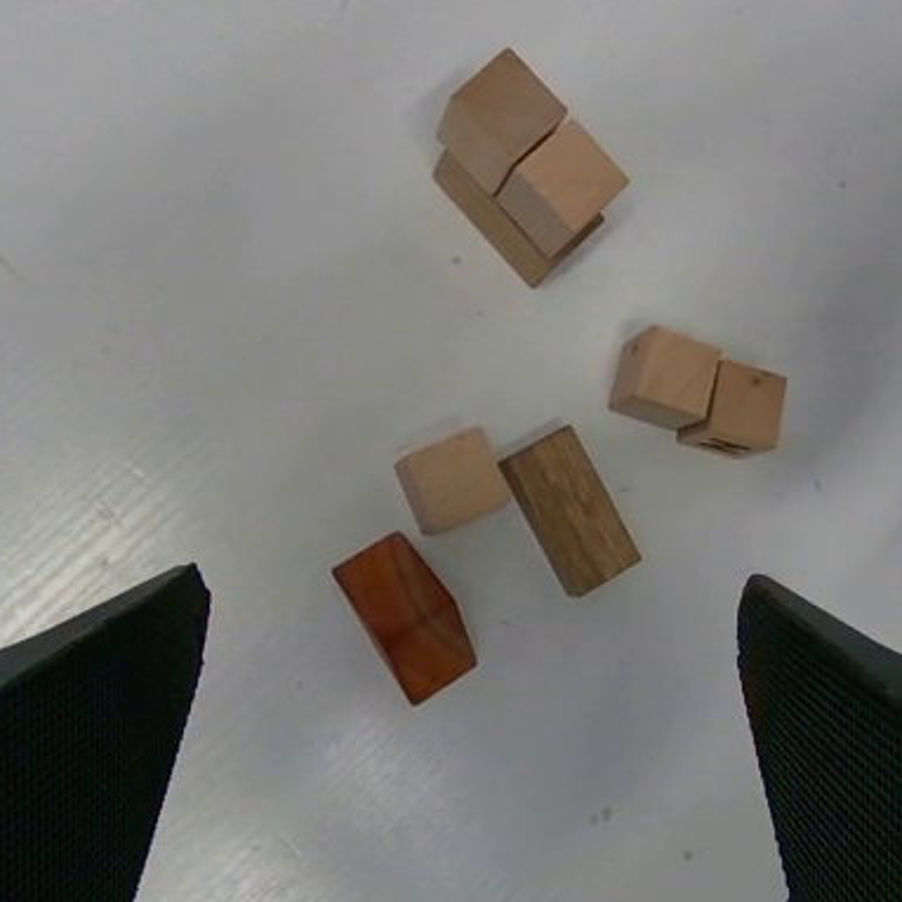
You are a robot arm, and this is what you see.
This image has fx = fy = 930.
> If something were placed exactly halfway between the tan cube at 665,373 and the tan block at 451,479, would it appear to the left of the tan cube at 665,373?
Yes
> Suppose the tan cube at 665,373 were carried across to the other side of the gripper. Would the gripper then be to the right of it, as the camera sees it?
Yes
